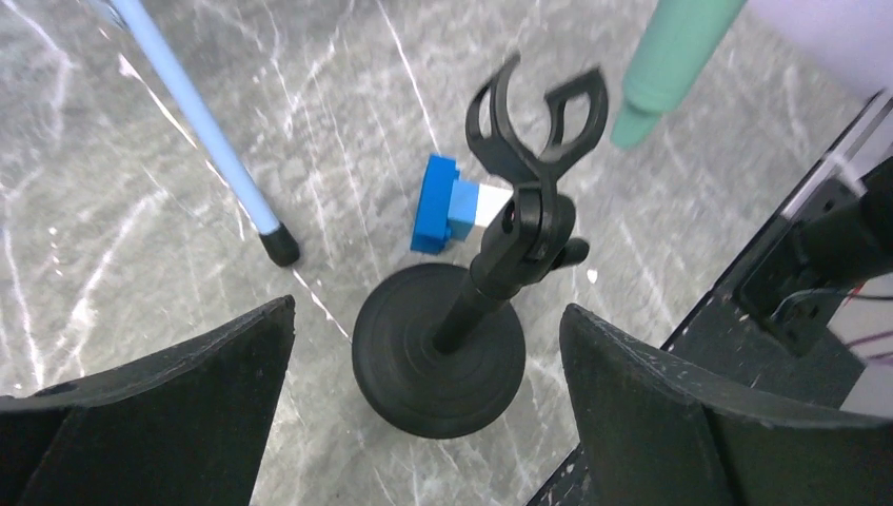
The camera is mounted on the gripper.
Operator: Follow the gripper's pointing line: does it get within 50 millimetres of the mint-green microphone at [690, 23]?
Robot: No
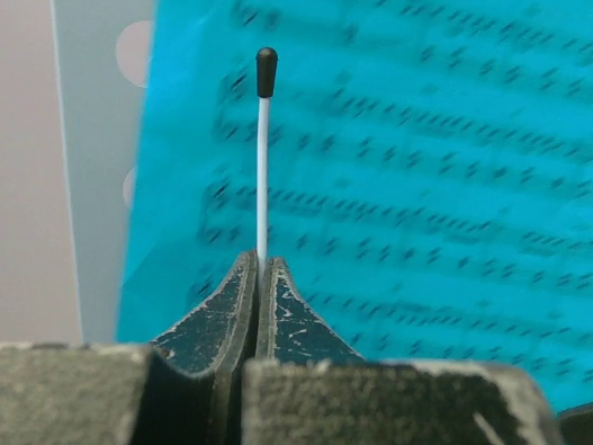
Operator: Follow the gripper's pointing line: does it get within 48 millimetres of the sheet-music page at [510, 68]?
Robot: No
